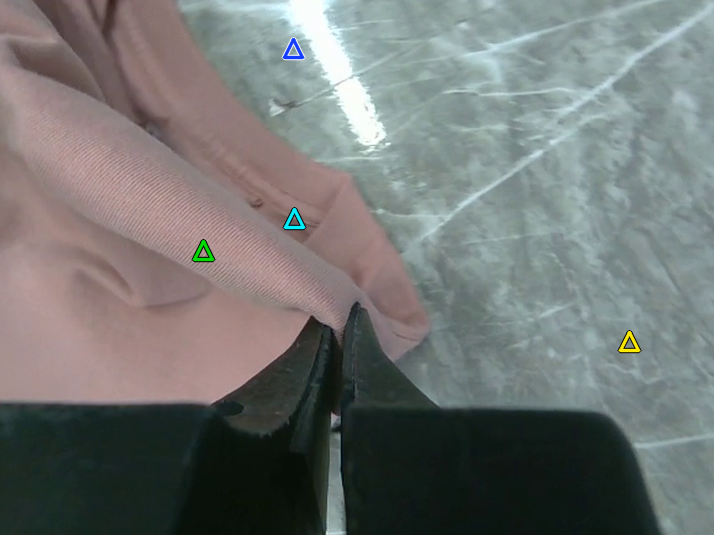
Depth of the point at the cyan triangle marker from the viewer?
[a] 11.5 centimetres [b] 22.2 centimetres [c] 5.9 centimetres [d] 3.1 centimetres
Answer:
b
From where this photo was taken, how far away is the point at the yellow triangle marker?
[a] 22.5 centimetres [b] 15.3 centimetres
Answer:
a
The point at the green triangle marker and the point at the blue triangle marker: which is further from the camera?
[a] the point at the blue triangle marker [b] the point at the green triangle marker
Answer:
a
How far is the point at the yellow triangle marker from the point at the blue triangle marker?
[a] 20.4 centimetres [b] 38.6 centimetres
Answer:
a
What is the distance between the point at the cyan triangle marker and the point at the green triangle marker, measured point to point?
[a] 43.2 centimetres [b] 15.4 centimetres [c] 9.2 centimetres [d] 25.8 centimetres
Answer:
c
